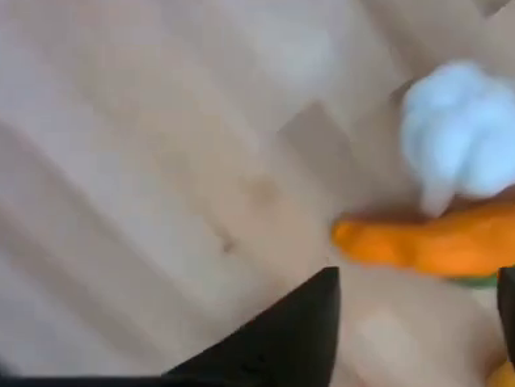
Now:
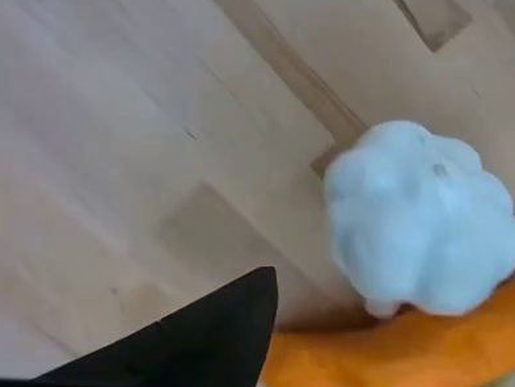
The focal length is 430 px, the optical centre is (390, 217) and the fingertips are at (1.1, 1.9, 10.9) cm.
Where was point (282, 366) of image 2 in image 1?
[360, 236]
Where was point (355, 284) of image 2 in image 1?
[415, 175]
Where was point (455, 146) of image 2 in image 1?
[497, 82]
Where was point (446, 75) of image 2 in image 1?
[496, 34]
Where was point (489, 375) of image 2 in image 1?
[508, 260]
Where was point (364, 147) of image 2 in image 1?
[436, 77]
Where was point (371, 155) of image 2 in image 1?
[439, 83]
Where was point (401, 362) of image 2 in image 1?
[445, 240]
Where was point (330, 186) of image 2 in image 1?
[408, 102]
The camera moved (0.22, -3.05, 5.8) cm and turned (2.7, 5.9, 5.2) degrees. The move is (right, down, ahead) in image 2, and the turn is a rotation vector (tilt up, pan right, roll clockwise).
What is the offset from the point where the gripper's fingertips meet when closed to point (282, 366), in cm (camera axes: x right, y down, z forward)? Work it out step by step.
Match in image 1: (360, 236)
Lens distortion: small
Without the rotation = (360, 236) rotated by (-2.7, -5.9, -5.2) degrees = (318, 261)
Parallax in y = 261 − 366 = -105 px
Pixels from centre = 261 − 217 = 44 px
Depth = (focal length × move down − pixels from centre × move ahead) / parallax = (430 × (-3.05) − 44 × 5.8) / (-105) = (-1311.5 − 255.2) / (-105) = -1566.7 / (-105) = 14.9 cm
Right of the camera = (x − centre x) × depth / focal length = (282 − 390) × 14.9 / 430 = -3.7 cm
Down from the camera = (y − centre y) × depth / focal length = (366 − 217) × 14.9 / 430 = 5.2 cm
Offset = (right, down, depth) − fingertips = (-3.7, 5.2, 14.9) − (1.1, 1.9, 10.9) = (-4.8, 3.3, 4.0) cm
Between the fingers? no
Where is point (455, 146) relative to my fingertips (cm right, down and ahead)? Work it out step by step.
Match in image 1: (497, 82)
Lens distortion: small
Without the rotation = (497, 82) rotated by (-2.7, -5.9, -5.2) degrees = (439, 99)
Parallax in y = 99 − 146 = -47 px
Pixels from centre = 99 − 217 = -118 px
Depth = (focal length × move down − pixels from centre × move ahead) / parallax = (430 × (-3.05) − (-118) × 5.8) / (-47) = (-1311.5 − (-684.4)) / (-47) = -627.1 / (-47) = 13.3 cm
Right of the camera = (x − centre x) × depth / focal length = (455 − 390) × 13.3 / 430 = 2.0 cm
Down from the camera = (y − centre y) × depth / focal length = (146 − 217) × 13.3 / 430 = -2.2 cm
Offset = (right, down, depth) − fingertips = (2.0, -2.2, 13.3) − (1.1, 1.9, 10.9) = (0.9, -4.1, 2.4) cm
Between the fingers? no
